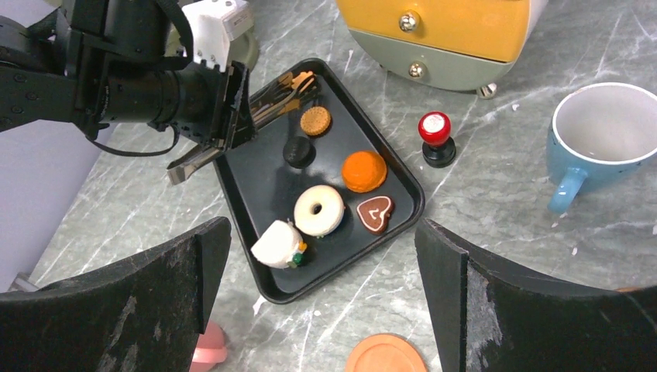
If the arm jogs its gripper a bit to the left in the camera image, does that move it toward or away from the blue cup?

Away from

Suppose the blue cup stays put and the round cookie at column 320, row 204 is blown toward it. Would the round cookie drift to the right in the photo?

Yes

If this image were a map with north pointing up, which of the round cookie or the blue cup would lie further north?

The blue cup

